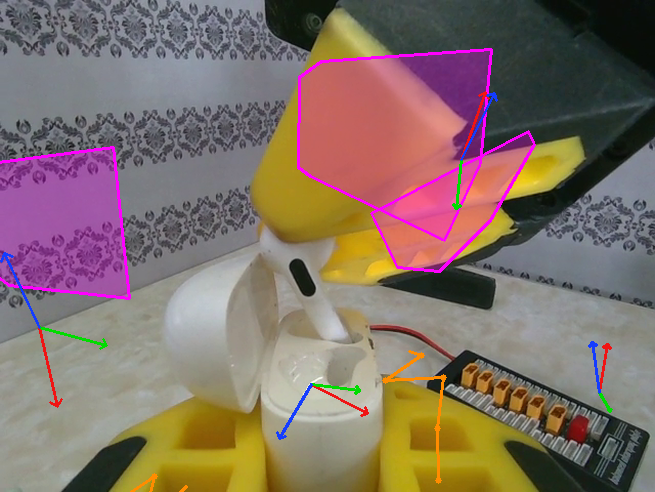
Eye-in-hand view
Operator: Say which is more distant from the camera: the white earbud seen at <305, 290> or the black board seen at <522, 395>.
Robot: the black board
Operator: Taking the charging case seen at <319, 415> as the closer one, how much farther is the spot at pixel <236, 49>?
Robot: 561 millimeters
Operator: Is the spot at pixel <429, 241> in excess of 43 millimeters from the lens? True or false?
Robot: true
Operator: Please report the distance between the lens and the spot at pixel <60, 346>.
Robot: 444 millimeters
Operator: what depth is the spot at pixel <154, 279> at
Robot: 589 millimeters
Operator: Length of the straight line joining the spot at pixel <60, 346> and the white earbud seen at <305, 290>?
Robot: 474 millimeters
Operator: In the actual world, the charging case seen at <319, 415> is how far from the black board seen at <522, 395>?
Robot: 321 millimeters
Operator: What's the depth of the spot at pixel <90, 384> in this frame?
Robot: 383 millimeters
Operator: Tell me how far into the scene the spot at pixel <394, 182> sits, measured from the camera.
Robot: 65 millimeters
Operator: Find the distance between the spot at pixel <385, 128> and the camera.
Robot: 64 millimeters
